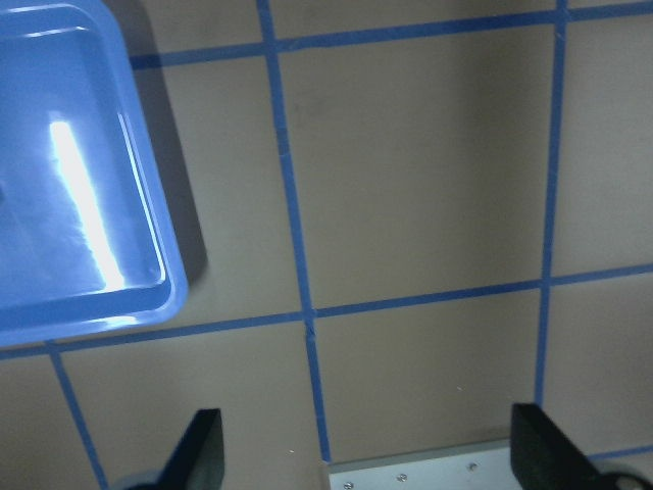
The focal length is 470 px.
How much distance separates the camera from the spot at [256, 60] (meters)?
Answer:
0.377 m
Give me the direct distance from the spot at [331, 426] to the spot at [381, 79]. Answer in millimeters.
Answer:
356 mm
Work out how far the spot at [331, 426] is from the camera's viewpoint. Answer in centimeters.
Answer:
51.2 cm
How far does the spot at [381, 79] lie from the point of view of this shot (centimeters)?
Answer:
39.0 cm
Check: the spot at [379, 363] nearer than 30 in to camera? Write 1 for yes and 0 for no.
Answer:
1
